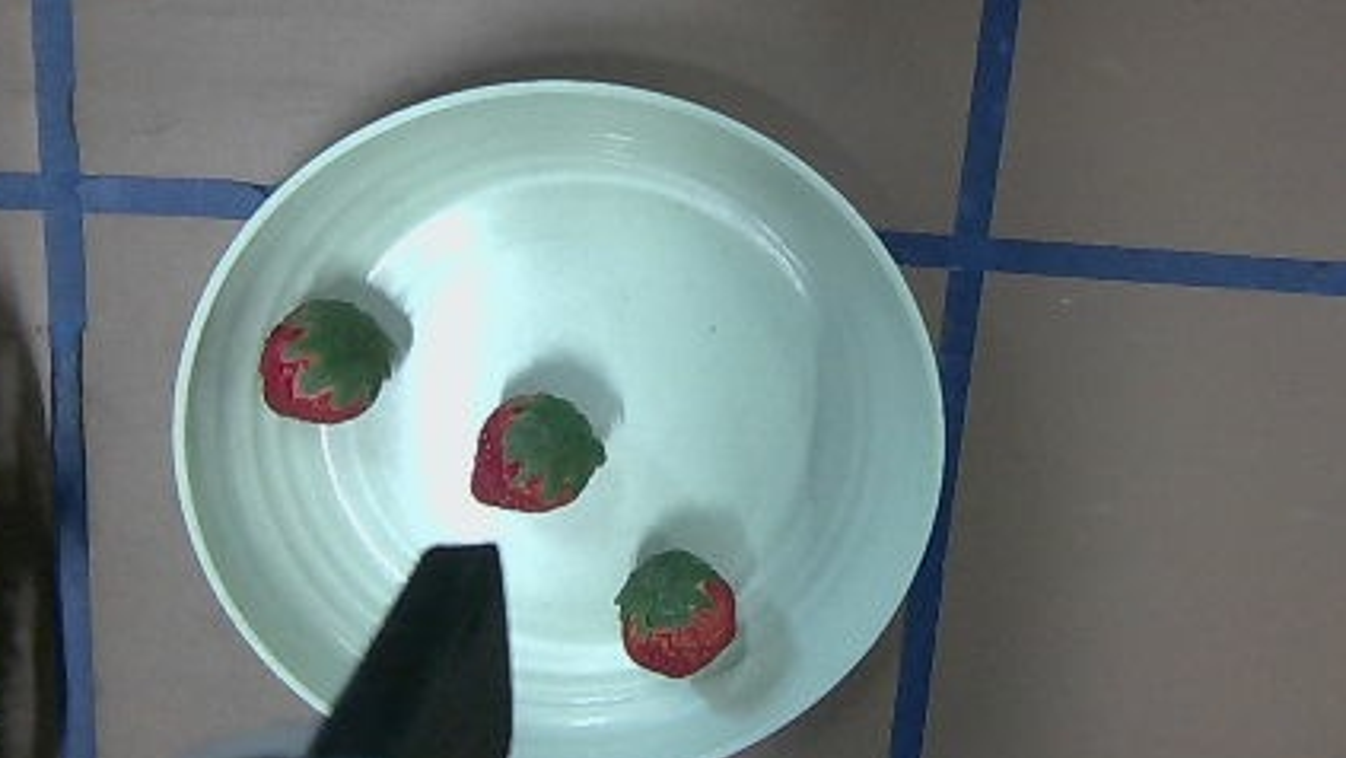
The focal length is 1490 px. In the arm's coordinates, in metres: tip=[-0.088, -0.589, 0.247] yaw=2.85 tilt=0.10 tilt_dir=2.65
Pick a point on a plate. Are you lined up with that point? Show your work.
Plate: pixel (615, 250)
Spot straight below the gripper: (826, 178)
Gap right in the picture ≈ -0.054 m
Gap up in the picture ≈ -0.021 m
Picture right, in the arm's axes = (cos(yaw), sin(yaw)) = (cos(2.85), sin(2.85)) = (-0.958, 0.287)
Picture up, in the arm's axes = (-sin(yaw), cos(yaw)) = (-0.287, -0.958)
Move = gap right * picture right + gap up * picture up = -0.054 * (-0.958, 0.287) + (-0.021) * (-0.287, -0.958) = (0.058, 0.005) m
Goal = tip + move = (-0.088, -0.589) + (0.058, 0.005) = (-0.030, -0.584) m
Length of the move = sqrt(0.058^2 + 0.005^2) = 0.058 m
Lined up (within 0.02 m)? 0.058 >= 0.02, so no
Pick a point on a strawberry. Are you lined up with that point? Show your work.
Strawberry: pixel (673, 600)
Spot straight below the gripper: (826, 178)
Gap right in the picture ≈ -0.043 m
Gap up in the picture ≈ -0.115 m
Picture right, in the arm's axes = (cos(yaw), sin(yaw)) = (cos(2.85), sin(2.85)) = (-0.958, 0.287)
Picture up, in the arm's axes = (-sin(yaw), cos(yaw)) = (-0.287, -0.958)
Move = gap right * picture right + gap up * picture up = -0.043 * (-0.958, 0.287) + (-0.115) * (-0.287, -0.958) = (0.074, 0.098) m
Goal = tip + move = (-0.088, -0.589) + (0.074, 0.098) = (-0.014, -0.491) m
Length of the move = sqrt(0.074^2 + 0.098^2) = 0.123 m
Lined up (within 0.02 m)? 0.123 >= 0.02, so no
